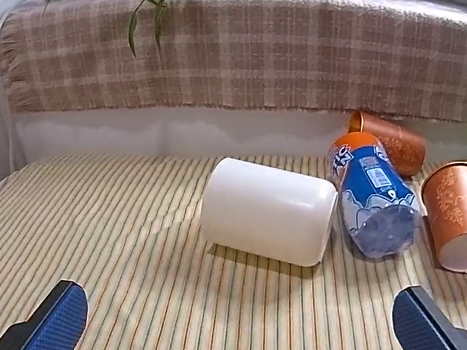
### Scanning the photo from the right edge inward, does the tapered copper-orange cup near [457, 188] show up earlier than the smooth plastic cylinder cup near [273, 212]?
Yes.

### As the camera sees it, on which side, left or right, is the tapered copper-orange cup near [457, 188] free to be touched without a sideways swipe also catching the smooth plastic cylinder cup near [273, 212]?
Right.

